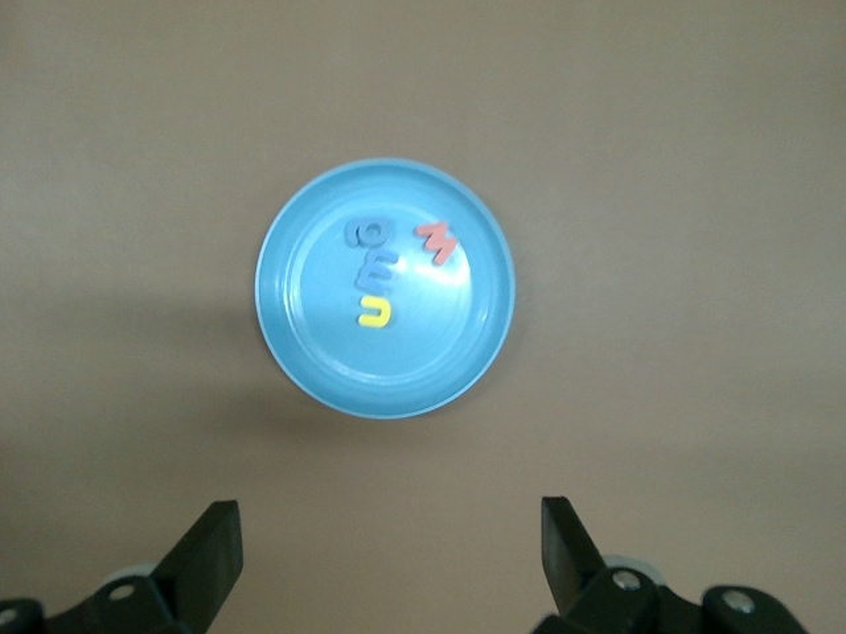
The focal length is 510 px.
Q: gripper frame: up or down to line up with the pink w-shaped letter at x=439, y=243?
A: Up.
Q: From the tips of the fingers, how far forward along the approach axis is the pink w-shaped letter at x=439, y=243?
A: 25.2cm.
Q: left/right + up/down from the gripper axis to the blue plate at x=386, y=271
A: 1.8cm left, 6.9cm up.
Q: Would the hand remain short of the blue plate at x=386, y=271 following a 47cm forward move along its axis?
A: No.
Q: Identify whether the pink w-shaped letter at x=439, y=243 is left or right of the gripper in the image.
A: Right.
